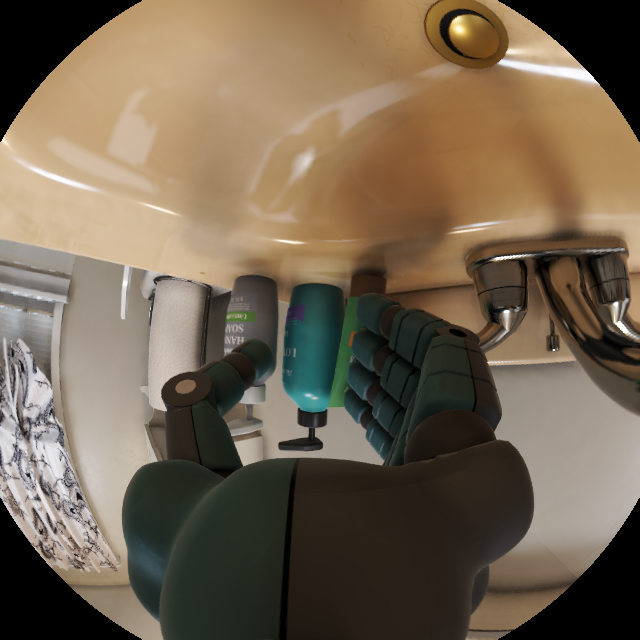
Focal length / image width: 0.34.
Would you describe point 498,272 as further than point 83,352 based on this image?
No

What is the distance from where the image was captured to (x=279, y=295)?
29.2cm

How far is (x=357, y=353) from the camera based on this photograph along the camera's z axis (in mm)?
158

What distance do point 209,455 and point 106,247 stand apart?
0.19m

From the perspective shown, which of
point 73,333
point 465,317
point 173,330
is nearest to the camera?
point 465,317

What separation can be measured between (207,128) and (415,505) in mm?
176

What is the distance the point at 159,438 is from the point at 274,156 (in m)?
0.85

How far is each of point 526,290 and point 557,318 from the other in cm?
3.0

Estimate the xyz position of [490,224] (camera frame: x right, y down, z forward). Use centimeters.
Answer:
(10.4, -5.8, 9.7)

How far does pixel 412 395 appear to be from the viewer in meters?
0.11

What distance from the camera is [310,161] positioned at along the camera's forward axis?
0.13 meters

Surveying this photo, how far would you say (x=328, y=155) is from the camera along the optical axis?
12.7 centimetres

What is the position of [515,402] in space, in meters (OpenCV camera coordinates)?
(0.204, 0.086, 0.154)

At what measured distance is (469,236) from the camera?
11.1 centimetres

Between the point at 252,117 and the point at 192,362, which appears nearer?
the point at 252,117

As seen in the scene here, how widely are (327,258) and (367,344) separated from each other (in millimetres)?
73

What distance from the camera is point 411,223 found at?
126mm

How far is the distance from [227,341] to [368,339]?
0.435 ft

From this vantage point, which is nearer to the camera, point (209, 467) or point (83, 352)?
point (209, 467)

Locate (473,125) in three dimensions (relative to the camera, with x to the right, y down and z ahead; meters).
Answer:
(0.106, -0.135, 0.082)

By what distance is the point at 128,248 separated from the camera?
12.9 cm

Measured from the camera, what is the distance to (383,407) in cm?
13.3

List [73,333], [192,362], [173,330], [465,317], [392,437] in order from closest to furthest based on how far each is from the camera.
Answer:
[392,437], [465,317], [173,330], [192,362], [73,333]
